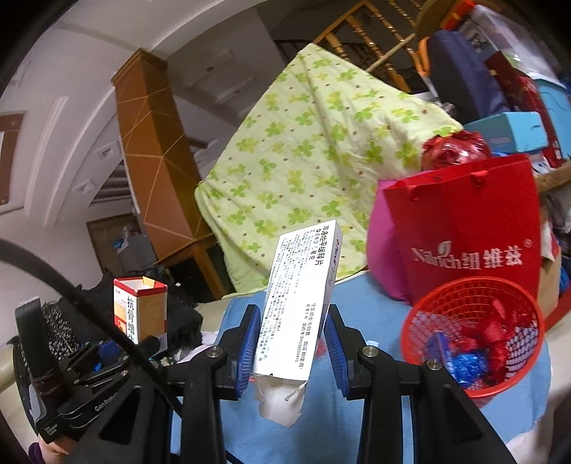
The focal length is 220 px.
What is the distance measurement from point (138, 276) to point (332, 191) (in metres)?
1.220

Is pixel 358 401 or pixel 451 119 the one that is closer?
pixel 358 401

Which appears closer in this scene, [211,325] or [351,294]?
[351,294]

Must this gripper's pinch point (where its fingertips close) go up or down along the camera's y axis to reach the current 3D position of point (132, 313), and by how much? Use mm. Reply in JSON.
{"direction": "down", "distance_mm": 23}

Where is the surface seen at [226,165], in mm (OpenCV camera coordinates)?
(-405, -550, 1282)

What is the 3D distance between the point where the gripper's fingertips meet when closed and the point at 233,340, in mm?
49

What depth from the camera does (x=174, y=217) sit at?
118.9 cm

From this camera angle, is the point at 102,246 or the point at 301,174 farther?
the point at 102,246

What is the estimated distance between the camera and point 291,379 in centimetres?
9.0

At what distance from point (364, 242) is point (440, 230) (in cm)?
74.2

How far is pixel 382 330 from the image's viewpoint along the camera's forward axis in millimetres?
497

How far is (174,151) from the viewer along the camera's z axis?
1227mm

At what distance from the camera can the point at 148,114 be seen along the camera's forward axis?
1044 mm

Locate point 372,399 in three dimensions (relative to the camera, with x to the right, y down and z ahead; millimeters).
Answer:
(25, 45, 52)

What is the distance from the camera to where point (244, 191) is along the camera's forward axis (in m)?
1.266

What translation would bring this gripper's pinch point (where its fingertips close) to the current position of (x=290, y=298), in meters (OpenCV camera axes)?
(0.000, -0.012, -0.015)

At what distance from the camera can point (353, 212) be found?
1.093 meters

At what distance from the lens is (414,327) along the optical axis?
29.1 centimetres

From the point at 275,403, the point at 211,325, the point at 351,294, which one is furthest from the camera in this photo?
the point at 211,325

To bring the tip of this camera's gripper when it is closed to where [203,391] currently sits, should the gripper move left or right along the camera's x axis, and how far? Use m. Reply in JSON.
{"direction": "left", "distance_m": 0.028}

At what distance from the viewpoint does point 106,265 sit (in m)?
3.188

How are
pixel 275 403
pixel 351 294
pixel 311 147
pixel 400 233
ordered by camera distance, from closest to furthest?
pixel 275 403
pixel 400 233
pixel 351 294
pixel 311 147

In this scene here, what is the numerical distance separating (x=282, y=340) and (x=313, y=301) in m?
0.025

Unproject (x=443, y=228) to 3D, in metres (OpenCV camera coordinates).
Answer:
(0.270, -0.041, 0.315)

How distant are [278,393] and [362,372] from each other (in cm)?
5.1

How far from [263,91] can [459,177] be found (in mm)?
3902

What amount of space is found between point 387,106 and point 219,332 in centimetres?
116.7
